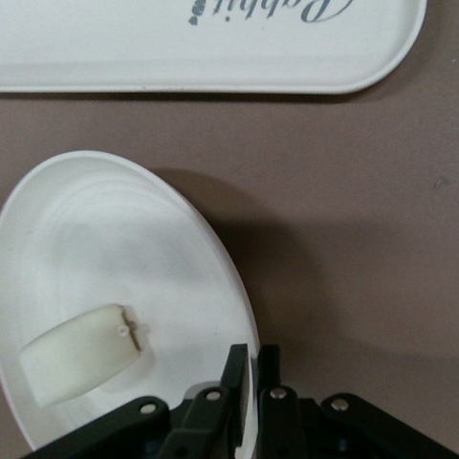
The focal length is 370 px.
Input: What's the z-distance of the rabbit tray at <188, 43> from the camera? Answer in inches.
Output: around 7.6 in
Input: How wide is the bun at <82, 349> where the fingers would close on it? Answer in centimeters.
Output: around 3.7 cm
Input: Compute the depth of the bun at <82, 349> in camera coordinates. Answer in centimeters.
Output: around 18.7 cm
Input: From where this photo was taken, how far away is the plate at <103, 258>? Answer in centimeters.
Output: around 21.0 cm
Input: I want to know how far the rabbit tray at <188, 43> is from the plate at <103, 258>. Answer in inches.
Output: around 5.0 in
